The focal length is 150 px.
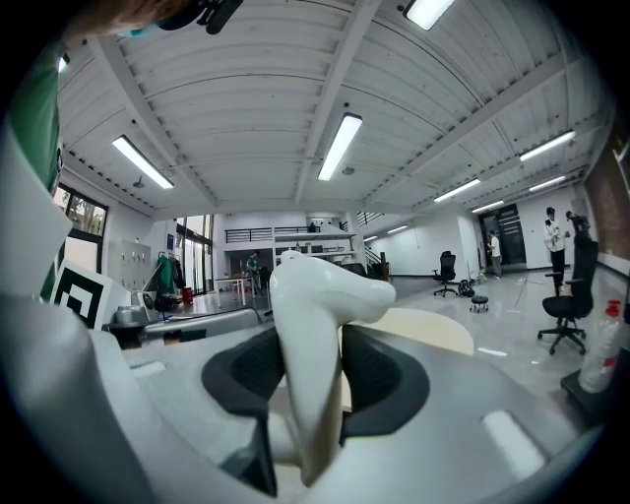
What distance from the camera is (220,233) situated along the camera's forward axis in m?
5.380

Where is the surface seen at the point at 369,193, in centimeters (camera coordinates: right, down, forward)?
(135.8, -156.5, 352.8)

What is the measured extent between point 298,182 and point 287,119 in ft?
4.062

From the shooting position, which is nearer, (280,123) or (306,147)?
(280,123)

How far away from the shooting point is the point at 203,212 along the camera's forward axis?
9.852 feet

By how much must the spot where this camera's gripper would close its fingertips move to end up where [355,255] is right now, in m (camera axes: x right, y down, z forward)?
(0.978, -0.030, 3.491)

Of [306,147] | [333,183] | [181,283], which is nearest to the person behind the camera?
[306,147]

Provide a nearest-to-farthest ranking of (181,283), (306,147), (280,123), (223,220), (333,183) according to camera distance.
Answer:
1. (280,123)
2. (306,147)
3. (333,183)
4. (181,283)
5. (223,220)

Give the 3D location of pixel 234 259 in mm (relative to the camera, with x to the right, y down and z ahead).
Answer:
(-3348, 198, 5648)

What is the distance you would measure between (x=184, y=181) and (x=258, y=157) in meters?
1.588

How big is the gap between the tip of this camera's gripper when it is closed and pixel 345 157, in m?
2.734

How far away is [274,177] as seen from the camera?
8.465 ft

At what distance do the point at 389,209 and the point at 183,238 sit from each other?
7260 millimetres

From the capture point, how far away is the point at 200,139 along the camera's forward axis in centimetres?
134.6

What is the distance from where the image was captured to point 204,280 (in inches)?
215.78

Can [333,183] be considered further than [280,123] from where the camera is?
Yes

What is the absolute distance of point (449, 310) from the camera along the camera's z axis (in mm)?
2374

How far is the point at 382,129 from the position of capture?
158.6 centimetres

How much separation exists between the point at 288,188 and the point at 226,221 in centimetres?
388.4

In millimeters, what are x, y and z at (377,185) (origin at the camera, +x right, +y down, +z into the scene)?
(1423, -1613, 3148)

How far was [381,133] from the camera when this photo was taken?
165.8 centimetres

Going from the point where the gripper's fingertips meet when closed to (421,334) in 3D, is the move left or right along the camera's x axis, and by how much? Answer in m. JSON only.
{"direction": "right", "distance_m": 0.572}

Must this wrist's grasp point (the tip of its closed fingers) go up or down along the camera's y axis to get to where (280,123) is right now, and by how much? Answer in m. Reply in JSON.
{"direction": "up", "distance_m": 1.654}

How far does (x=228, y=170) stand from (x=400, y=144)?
9.304 ft

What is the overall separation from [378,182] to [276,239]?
2576 mm

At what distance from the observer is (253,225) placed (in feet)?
18.753

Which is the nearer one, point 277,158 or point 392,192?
point 277,158
